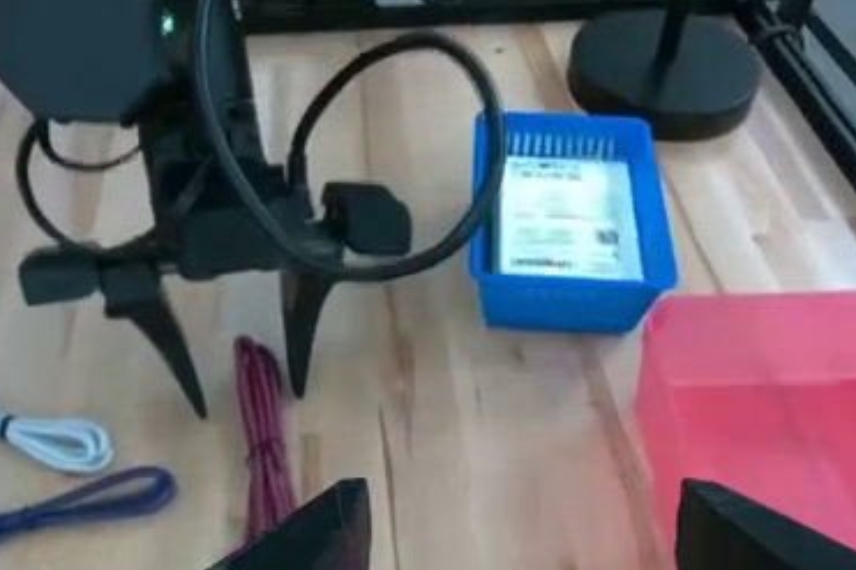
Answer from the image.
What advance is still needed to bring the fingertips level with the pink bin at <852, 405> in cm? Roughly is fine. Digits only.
31
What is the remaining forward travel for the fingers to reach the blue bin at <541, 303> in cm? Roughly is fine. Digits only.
32
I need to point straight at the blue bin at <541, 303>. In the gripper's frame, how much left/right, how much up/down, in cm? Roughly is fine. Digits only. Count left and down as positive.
[-3, 5]
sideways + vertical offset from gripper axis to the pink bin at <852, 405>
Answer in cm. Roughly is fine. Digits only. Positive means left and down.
[-21, 10]
